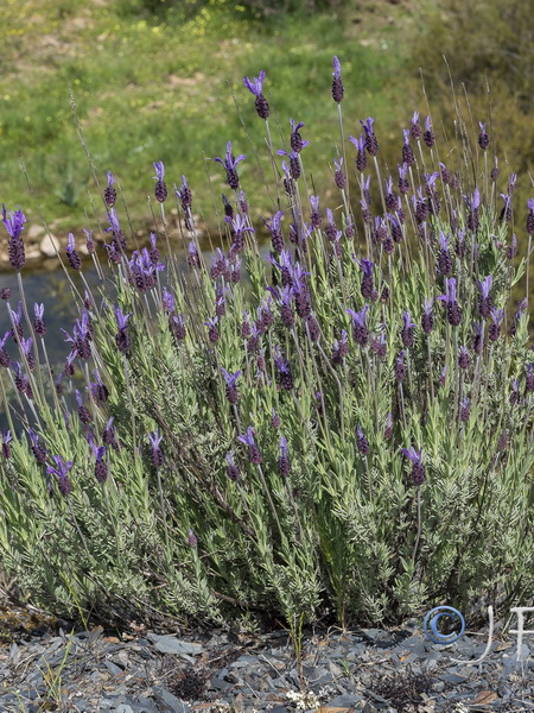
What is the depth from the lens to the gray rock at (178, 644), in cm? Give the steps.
Edge pixels: (150, 642), (203, 648)
Actual size across the view: about 16.0 cm
Size in the image = sqrt((203 - 150)^2 + (648 - 642)^2) = 53 px
Focal length: about 960 px
Depth = focal length * actual size / size in the image = 960 * 16.0 / 53 = 289.8 cm
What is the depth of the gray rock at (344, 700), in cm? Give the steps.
Edge pixels: (325, 705), (362, 697)
Actual size across the view: about 9.8 cm
Size in the image = sqrt((362 - 325)^2 + (705 - 697)^2) = 38 px
Depth = focal length * actual size / size in the image = 960 * 9.8 / 38 = 247.6 cm
